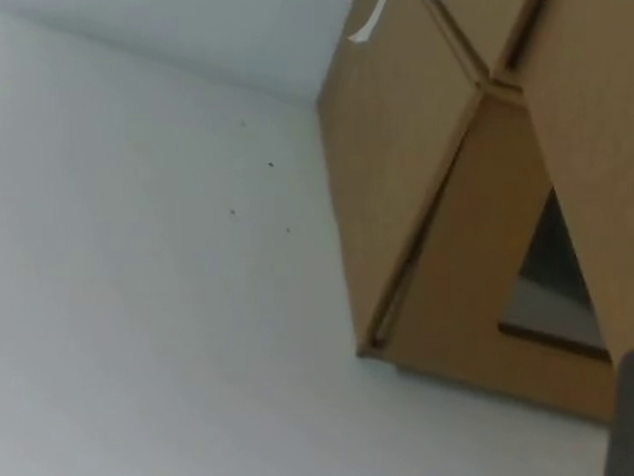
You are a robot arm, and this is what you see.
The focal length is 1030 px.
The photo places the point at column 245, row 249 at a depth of 22.2 inches.
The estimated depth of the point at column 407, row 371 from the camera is 20.0 inches.
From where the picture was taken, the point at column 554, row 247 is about 18.6 inches away.
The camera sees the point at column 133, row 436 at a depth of 15.9 inches.
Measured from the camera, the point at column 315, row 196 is 25.9 inches away.
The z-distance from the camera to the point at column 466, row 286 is 18.9 inches.
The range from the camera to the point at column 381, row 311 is 19.6 inches.
